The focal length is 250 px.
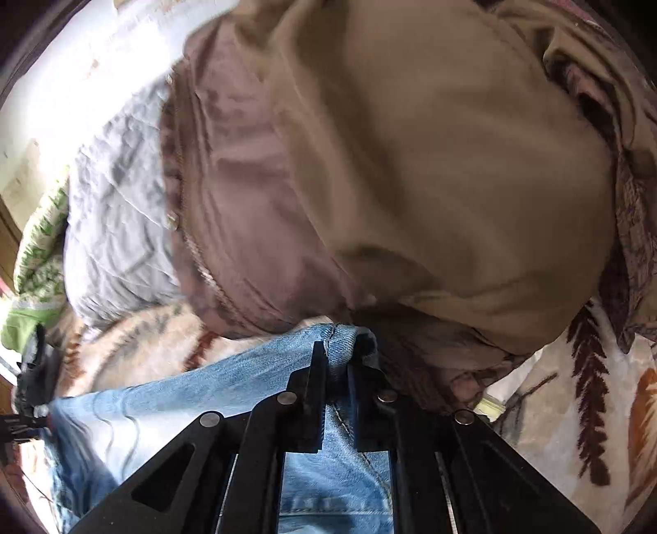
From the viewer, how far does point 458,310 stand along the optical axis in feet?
0.327

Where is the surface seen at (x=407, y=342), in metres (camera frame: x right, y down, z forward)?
(0.042, 0.034, 0.134)

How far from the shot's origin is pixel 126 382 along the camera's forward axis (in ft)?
0.712

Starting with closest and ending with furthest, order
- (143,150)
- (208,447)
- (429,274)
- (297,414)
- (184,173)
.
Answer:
1. (208,447)
2. (297,414)
3. (429,274)
4. (184,173)
5. (143,150)

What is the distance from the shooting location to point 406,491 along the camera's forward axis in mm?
39

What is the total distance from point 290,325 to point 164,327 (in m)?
0.229

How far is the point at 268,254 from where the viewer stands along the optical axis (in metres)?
0.099

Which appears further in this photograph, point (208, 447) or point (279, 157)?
point (279, 157)

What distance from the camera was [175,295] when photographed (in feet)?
0.791

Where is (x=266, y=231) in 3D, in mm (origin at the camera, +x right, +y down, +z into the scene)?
(-27, -20, 98)

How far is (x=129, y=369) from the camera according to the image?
228 millimetres

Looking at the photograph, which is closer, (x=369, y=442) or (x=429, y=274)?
(x=369, y=442)

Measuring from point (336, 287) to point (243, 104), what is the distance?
0.098 meters

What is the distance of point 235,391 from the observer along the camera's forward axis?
0.131m

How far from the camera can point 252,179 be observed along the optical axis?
9.8cm

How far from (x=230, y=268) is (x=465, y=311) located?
0.106m
